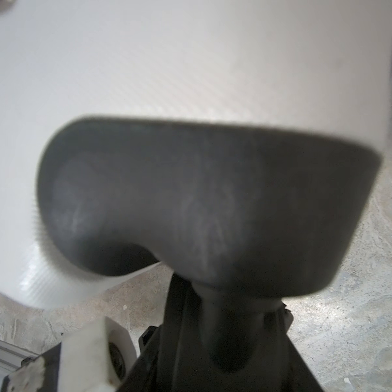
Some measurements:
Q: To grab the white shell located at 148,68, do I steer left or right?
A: Left.
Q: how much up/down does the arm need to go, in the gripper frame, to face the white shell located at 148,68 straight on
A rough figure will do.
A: Should be 92 millimetres up.
